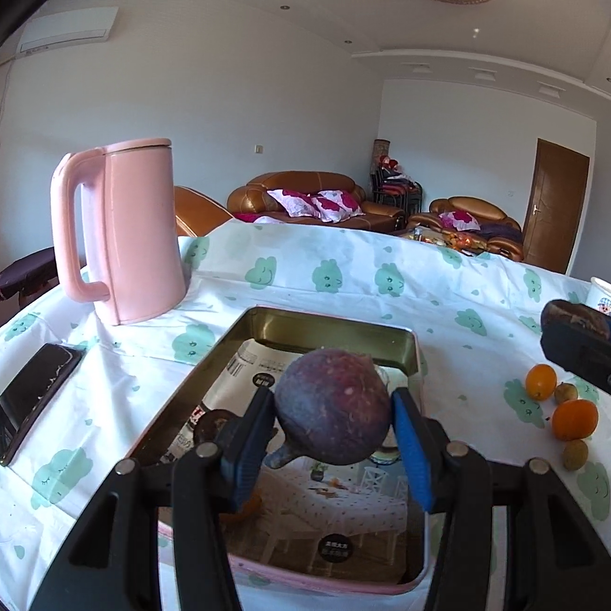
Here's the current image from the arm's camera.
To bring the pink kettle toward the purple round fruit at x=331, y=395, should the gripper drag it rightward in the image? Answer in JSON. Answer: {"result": "yes"}
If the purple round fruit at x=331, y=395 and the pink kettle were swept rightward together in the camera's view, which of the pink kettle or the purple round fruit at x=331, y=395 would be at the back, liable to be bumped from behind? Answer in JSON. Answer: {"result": "the pink kettle"}
